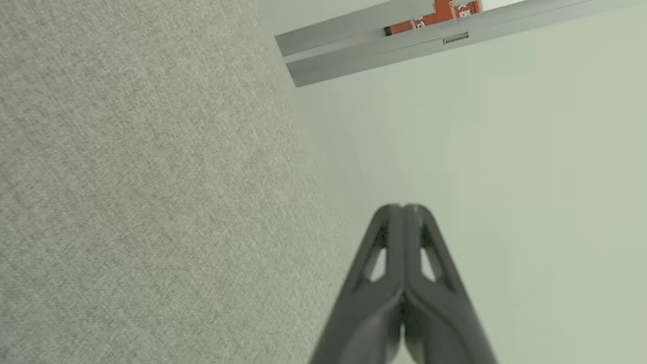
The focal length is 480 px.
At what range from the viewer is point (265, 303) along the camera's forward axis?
27.5 cm

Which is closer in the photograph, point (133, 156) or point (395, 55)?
point (133, 156)

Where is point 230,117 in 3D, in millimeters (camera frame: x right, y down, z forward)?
(-52, -37, 282)

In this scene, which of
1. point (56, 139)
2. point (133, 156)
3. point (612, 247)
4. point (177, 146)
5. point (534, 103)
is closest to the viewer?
point (56, 139)

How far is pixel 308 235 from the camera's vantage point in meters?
0.34

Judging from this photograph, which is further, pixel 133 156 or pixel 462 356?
pixel 133 156

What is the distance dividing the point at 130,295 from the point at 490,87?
583 millimetres

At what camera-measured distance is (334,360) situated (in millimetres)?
66

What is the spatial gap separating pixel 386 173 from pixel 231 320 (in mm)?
545

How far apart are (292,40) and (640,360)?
88.6 cm

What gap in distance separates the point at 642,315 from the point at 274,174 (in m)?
0.83

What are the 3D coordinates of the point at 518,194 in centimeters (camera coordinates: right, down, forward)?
(31.1, 1.9, 73.1)

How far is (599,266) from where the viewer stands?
76.8 cm

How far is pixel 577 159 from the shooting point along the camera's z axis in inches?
26.78

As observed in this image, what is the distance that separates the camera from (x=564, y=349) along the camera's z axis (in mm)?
881

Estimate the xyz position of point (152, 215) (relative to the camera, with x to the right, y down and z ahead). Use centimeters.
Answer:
(-7.1, 1.4, 21.2)

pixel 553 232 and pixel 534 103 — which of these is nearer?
pixel 534 103

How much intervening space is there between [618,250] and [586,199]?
123mm

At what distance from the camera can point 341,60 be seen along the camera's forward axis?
0.69 metres

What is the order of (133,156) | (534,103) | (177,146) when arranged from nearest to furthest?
(133,156)
(177,146)
(534,103)

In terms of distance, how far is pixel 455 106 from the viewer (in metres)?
0.68

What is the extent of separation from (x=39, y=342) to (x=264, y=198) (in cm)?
15.4

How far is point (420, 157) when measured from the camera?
73.4cm
